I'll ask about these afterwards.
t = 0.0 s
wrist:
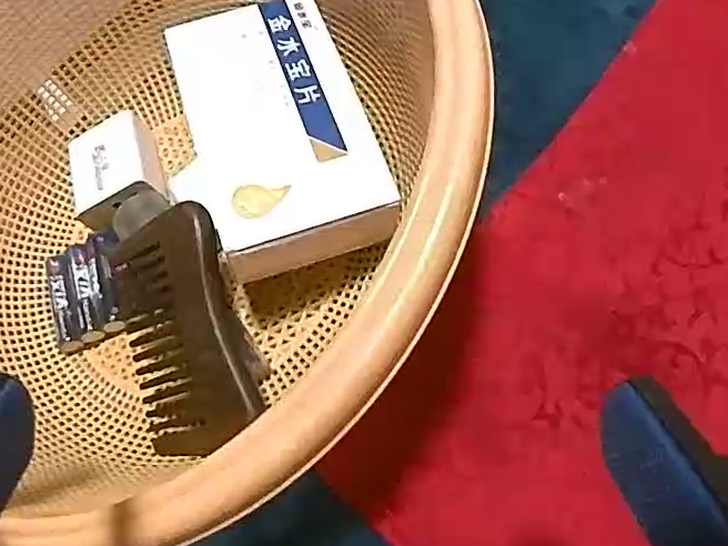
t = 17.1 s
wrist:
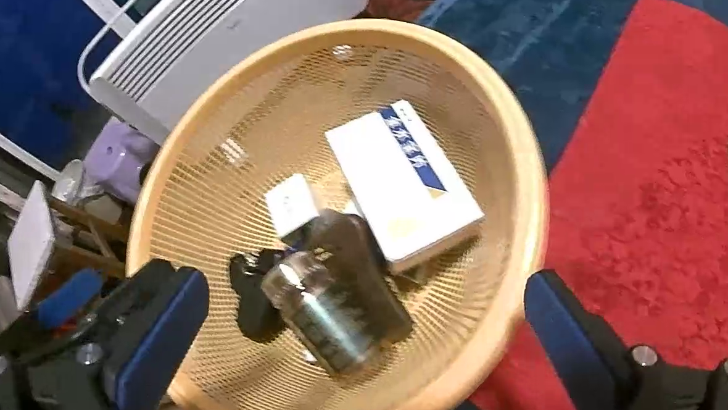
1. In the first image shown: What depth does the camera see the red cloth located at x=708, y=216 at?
About 22.9 centimetres.
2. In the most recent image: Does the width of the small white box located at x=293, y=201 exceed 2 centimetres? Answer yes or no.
Yes.
